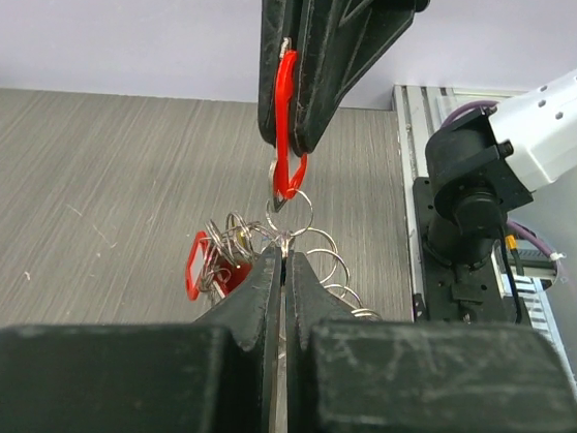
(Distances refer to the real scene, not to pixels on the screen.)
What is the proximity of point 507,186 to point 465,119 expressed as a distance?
6.7cm

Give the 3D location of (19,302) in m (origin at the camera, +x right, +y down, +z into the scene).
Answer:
(-0.268, 0.085, 0.399)

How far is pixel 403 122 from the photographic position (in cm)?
57.8

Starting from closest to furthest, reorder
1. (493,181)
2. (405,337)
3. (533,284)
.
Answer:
(405,337) < (493,181) < (533,284)

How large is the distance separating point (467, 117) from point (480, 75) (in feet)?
1.095

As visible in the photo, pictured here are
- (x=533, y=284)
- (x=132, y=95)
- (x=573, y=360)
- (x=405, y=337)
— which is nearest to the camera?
(x=405, y=337)

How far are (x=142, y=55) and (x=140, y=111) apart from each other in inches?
4.26

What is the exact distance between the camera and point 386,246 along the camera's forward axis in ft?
1.435

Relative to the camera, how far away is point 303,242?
0.443 meters

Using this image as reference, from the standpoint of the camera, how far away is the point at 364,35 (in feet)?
0.484

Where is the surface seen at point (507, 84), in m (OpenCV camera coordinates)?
(0.336, -0.203, 0.615)

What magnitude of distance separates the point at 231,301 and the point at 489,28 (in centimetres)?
61.5

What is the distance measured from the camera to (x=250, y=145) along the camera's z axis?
0.549m

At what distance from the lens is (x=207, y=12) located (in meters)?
0.581

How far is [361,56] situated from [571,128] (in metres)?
0.216

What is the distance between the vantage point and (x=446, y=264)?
403mm

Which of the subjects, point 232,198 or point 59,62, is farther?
point 59,62

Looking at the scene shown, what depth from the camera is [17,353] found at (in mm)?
33

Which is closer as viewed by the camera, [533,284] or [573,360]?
[573,360]

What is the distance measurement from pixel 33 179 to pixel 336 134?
401mm

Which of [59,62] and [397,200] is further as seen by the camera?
[59,62]

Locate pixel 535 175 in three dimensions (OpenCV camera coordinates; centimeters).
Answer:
(18.4, -3.1, 30.0)

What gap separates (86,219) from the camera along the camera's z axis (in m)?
0.468
